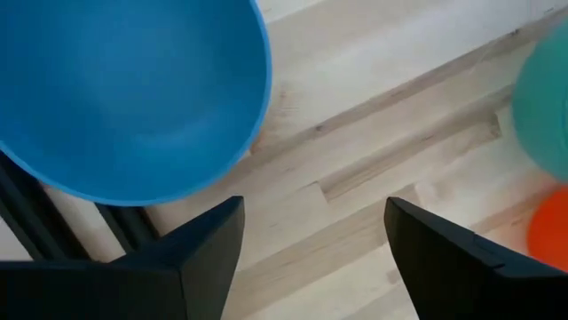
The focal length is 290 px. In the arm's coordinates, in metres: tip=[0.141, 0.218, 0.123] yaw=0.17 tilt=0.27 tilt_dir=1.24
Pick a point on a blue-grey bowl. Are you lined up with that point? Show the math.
Blue-grey bowl: at (124, 89)
Where the gripper would land: (278, 167)
Gap right in the image ≈ -0.114 m
Gap up in the image ≈ 0.061 m
Image right, in the arm's axes = (cos(yaw), sin(yaw)) = (cos(0.17), sin(0.17)) = (0.986, 0.169)
Image up, in the arm's axes = (-sin(yaw), cos(yaw)) = (-0.169, 0.986)
Move = gap right × image right + gap up × image up = -0.114 × (0.986, 0.169) + 0.061 × (-0.169, 0.986) = (-0.123, 0.041) m
New position = tip + move = (0.141, 0.218) + (-0.123, 0.041) = (0.018, 0.259) m
Length of the move = √((-0.123)² + 0.041²) = 0.130 m
Lined up (within 0.02 m)? 0.130 ≥ 0.02, so no
